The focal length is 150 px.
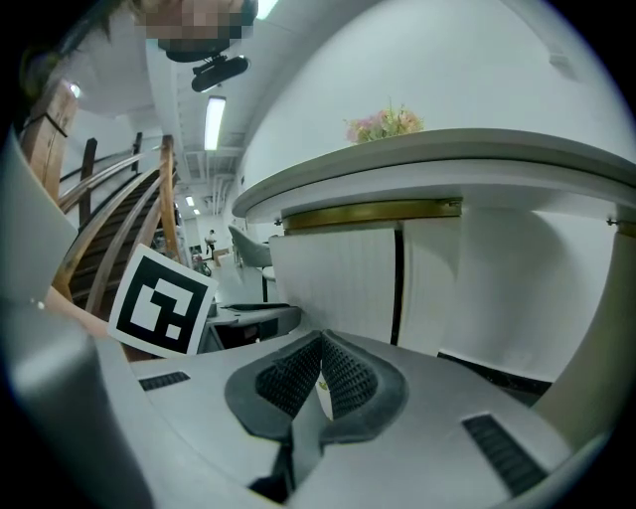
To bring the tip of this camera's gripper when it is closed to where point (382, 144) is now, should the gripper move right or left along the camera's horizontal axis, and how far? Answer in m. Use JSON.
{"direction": "right", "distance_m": 0.045}

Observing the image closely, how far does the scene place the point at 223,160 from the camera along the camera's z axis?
2.819 m

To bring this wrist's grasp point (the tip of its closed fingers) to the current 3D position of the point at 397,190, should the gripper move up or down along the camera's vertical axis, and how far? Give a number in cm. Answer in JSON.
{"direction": "up", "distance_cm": 10.4}

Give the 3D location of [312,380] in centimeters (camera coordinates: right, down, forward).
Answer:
(-0.5, 8.8, 8.6)

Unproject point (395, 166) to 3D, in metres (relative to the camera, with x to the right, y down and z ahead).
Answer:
(0.054, -0.063, 0.093)

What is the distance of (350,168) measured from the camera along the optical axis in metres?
0.103

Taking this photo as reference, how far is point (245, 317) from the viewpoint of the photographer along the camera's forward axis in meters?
0.132

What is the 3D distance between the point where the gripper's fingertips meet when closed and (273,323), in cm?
7.5

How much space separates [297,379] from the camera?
2.82 inches

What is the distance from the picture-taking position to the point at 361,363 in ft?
0.209

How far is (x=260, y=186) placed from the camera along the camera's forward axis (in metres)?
0.137

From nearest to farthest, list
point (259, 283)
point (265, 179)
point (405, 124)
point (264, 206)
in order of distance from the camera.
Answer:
point (265, 179) < point (264, 206) < point (405, 124) < point (259, 283)

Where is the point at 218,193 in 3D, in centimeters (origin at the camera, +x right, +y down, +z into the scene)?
(-307.4, -180.6, 383.3)

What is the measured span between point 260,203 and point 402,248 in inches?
7.50

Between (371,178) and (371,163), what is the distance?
1.3 cm

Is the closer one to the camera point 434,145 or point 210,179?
point 434,145

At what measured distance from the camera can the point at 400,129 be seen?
35.7cm

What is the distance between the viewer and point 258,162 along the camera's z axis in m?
1.862

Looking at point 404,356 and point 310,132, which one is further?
point 310,132

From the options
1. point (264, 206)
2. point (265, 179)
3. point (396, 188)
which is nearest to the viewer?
point (396, 188)

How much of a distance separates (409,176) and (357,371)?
5.05 inches

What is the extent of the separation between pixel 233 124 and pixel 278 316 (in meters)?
3.290

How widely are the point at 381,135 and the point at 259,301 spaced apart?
1.763m

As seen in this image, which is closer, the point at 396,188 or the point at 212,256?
the point at 396,188

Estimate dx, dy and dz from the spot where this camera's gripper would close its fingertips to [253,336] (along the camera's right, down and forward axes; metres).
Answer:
(-0.061, 0.033, 0.029)

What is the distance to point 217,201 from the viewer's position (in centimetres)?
393.7

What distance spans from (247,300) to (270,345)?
185.9 centimetres
